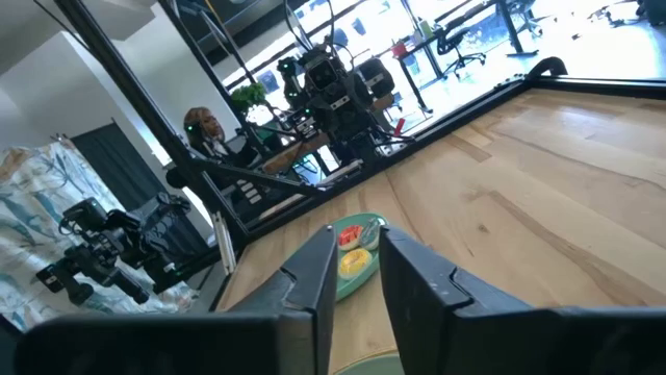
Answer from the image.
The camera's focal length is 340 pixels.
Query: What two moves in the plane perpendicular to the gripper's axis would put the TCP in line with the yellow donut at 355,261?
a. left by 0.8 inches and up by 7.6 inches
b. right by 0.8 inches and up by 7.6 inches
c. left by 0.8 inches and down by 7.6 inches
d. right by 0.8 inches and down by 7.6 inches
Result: d.
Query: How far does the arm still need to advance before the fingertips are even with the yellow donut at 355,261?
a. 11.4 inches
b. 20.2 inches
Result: a.
